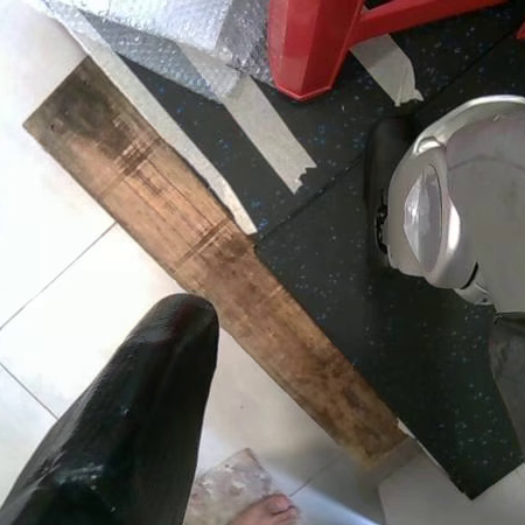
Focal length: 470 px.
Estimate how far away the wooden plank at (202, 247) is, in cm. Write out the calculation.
True size ≈ 68.5 cm
Edge pixels: (55, 91), (392, 449)
Size in pixels = √((392 - 55)² + (449 - 91)²) = 492 px
Depth = focal length × true size / size in pixels = 470 × 68.5 / 492 = 65.4 cm
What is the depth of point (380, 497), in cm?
77.7
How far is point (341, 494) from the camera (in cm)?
84.1
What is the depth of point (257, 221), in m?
0.608
